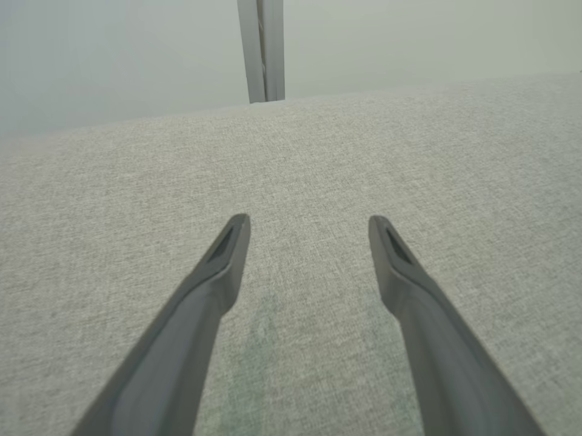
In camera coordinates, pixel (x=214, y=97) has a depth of 552 mm.
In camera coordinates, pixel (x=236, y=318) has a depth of 126 mm.
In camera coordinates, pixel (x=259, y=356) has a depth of 116 mm.
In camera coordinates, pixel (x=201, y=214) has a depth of 171 mm.
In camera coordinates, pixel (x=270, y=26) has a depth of 503 mm.
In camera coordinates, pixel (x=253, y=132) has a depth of 243 mm.
